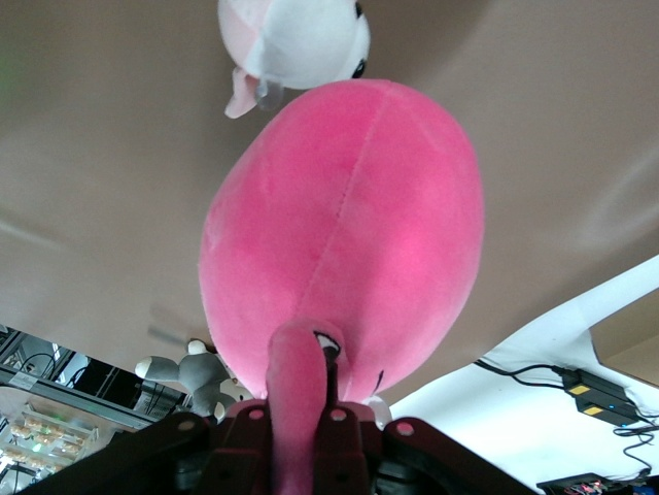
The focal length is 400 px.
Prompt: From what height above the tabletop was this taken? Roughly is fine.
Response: 41 cm

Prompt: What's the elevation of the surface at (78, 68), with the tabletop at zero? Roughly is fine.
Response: 0 cm

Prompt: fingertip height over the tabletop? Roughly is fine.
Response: 35 cm

